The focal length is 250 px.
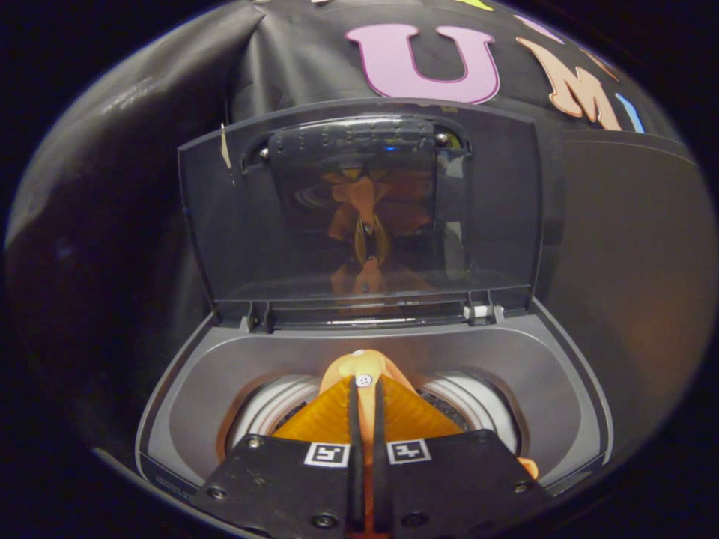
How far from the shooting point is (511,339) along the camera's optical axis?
0.608 feet

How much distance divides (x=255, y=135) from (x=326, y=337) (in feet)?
0.70

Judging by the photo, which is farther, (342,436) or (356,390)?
(356,390)

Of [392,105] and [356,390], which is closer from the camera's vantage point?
[356,390]

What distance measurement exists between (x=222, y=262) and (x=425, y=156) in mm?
222

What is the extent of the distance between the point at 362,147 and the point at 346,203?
0.181ft

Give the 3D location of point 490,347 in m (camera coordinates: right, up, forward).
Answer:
(0.124, -0.084, 0.198)

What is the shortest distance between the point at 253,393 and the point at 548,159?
0.64 m

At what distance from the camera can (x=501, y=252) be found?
0.21 m

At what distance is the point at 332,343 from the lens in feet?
0.68

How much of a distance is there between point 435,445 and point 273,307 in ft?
0.71

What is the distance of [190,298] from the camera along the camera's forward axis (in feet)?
0.98

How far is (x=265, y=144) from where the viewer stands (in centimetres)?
17.1

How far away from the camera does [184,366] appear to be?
0.17 meters

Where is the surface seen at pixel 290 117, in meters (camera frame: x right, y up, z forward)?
(-0.057, 0.143, 0.159)

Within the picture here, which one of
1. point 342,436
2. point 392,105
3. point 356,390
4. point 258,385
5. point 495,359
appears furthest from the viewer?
point 258,385

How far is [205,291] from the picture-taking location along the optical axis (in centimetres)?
23.4

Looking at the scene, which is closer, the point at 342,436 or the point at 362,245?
the point at 342,436

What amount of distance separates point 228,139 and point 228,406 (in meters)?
0.29

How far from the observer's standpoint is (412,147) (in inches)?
6.53

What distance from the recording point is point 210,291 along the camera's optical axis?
23.9 centimetres

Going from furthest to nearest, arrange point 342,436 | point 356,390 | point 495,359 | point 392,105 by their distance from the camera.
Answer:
point 495,359
point 392,105
point 356,390
point 342,436

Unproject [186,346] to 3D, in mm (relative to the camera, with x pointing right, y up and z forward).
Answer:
(-174, -85, 188)
